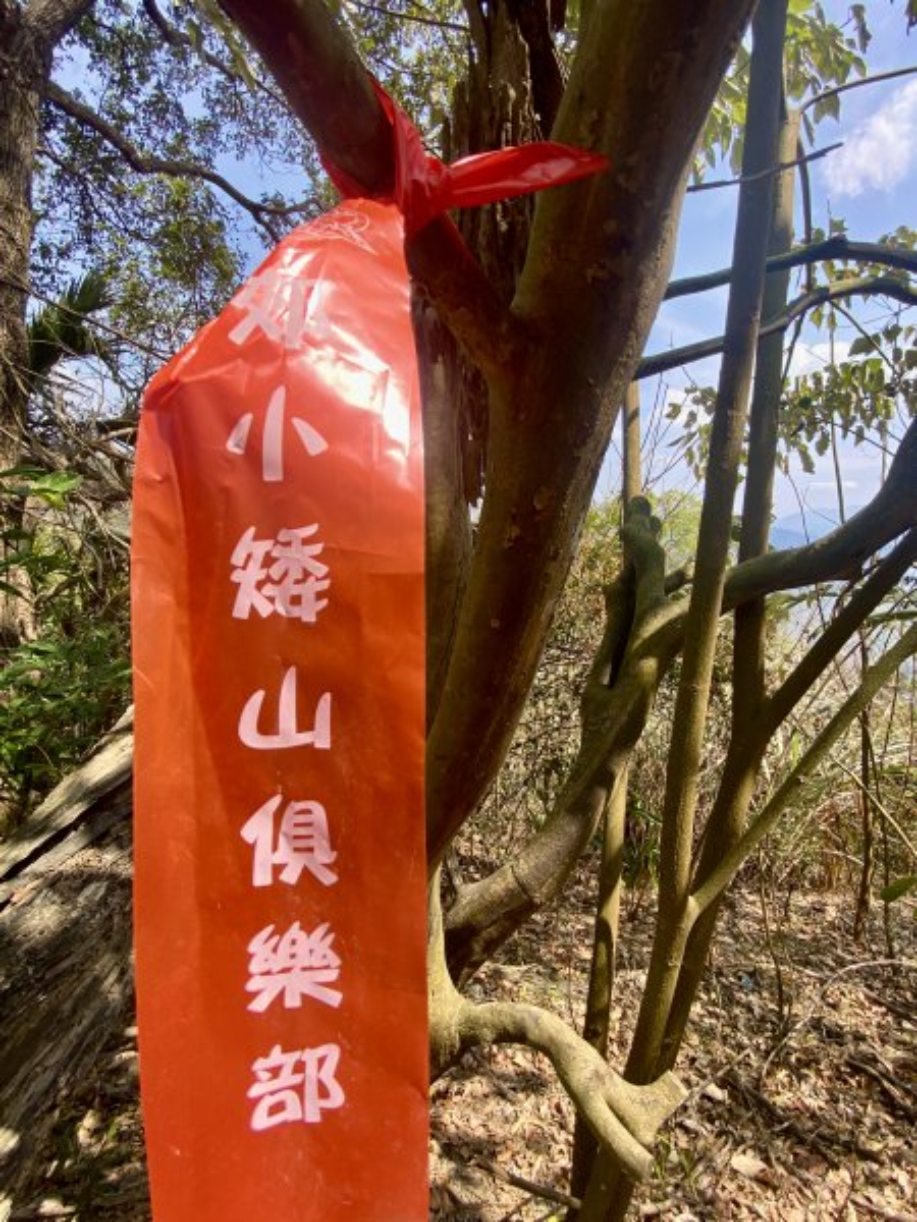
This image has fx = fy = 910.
Q1. What's the distance to the tree branch located at [168, 163] from the camera position in cm? Roughly is fine.
A1. 174 cm or so.

Q2. What does the red plastic banner located at [288, 724] measure across in cm? Roughly is fine.
A2. Somewhere near 8 cm.

Q3. I'd like the distance from the camera to the red plastic banner located at [288, 724]. Answer in cm. Roughly is fine.
A3. 25 cm, roughly.

